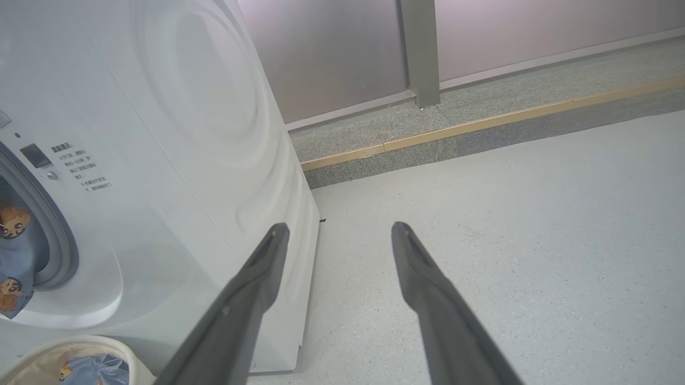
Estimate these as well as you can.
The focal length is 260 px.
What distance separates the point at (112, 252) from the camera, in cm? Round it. about 28 cm
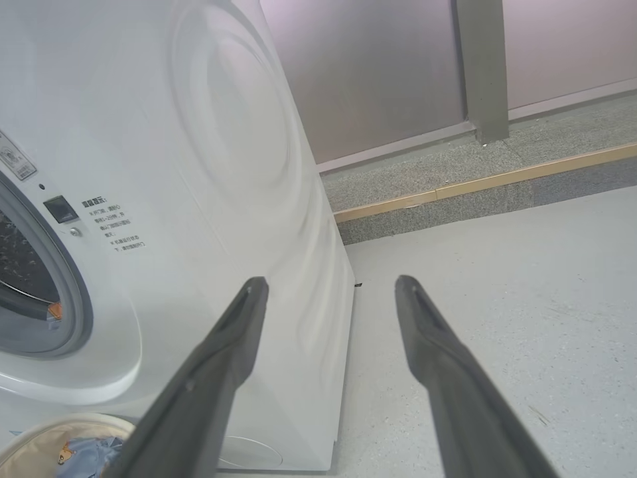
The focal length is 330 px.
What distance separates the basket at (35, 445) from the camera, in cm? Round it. about 46 cm
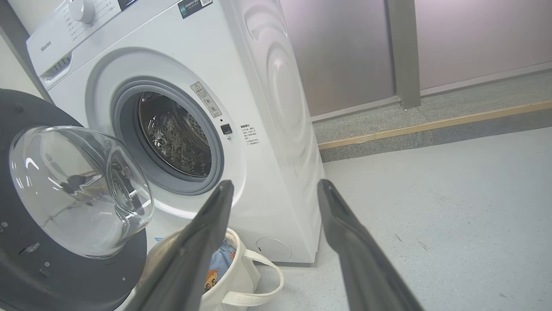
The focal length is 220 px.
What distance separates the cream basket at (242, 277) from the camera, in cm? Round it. about 53 cm
